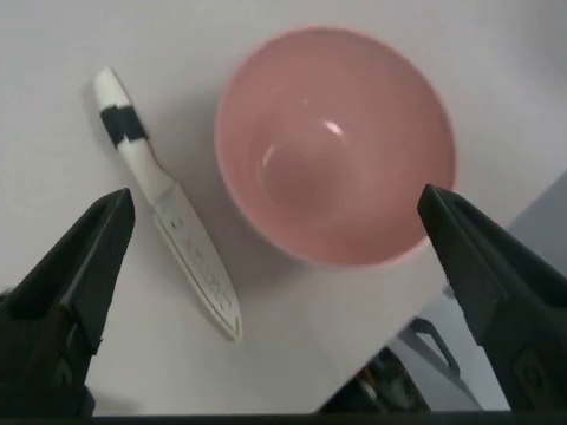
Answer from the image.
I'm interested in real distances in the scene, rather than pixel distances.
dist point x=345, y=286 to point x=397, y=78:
15 centimetres
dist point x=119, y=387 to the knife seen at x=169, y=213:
11 centimetres
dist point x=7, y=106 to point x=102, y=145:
7 centimetres
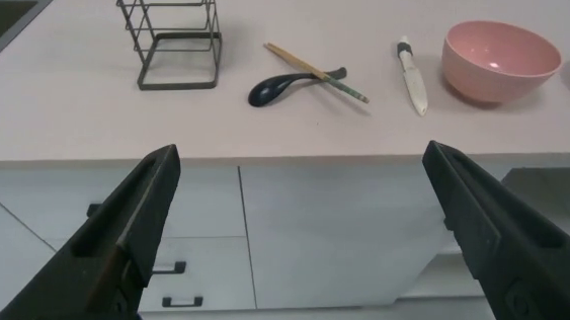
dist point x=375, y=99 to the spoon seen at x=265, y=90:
17 centimetres
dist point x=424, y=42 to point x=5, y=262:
93 centimetres
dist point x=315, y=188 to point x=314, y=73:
17 centimetres
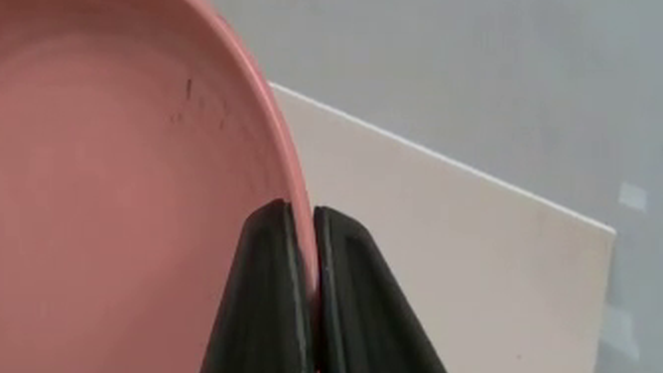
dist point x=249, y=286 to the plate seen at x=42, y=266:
9 centimetres
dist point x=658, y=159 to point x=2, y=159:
63 centimetres
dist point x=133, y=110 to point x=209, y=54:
3 centimetres
